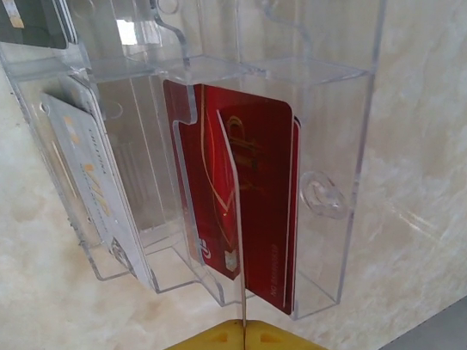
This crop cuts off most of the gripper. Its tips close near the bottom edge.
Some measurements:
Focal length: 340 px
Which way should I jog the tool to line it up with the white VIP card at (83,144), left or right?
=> left
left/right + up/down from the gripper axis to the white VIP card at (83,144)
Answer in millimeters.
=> left by 60, up by 40
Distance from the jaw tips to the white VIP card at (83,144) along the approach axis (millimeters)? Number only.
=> 56
